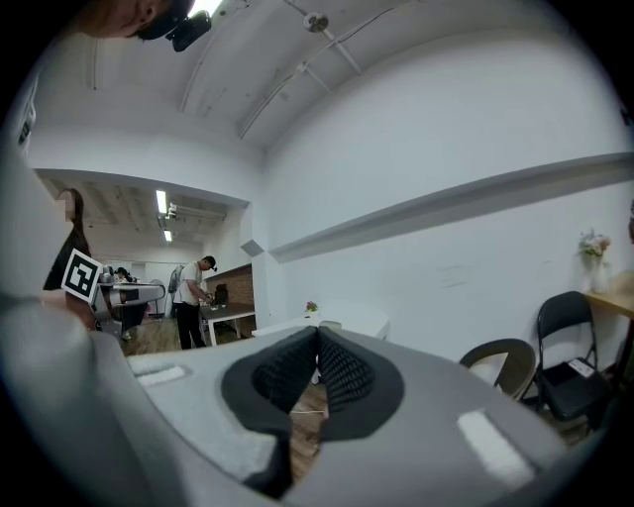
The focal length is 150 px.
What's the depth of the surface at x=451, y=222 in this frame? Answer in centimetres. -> 73.9 centimetres
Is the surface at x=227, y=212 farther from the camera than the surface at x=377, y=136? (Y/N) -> Y
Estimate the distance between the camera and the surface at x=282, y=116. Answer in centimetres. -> 155.0 centimetres
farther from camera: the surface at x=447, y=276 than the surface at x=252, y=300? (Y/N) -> N
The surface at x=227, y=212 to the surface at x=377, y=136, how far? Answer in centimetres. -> 364.4 centimetres
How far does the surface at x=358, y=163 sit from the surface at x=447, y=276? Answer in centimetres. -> 98.3 centimetres
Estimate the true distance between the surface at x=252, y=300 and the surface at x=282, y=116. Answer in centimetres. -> 284.6 centimetres
